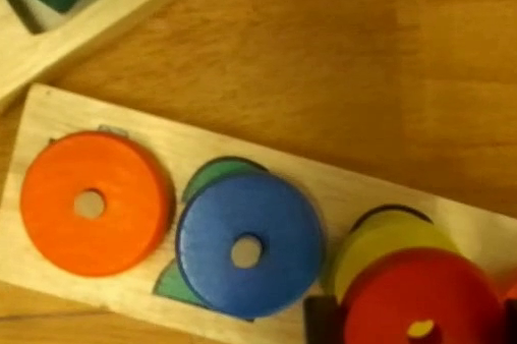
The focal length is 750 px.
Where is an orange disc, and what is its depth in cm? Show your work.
Location: (98, 235)
Endpoints: (20, 204), (172, 204)
Size in the image = 172 − 20 = 152 px
Physical size ≈ 3.9 cm
Depth = focal length × physical size ÷ size in the image = 750 × 3.9 ÷ 152 = 19.2 cm
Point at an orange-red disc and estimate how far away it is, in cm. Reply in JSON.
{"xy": [423, 311], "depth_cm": 15.8}
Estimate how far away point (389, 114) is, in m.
0.21
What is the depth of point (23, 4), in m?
0.20
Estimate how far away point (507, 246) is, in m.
0.21
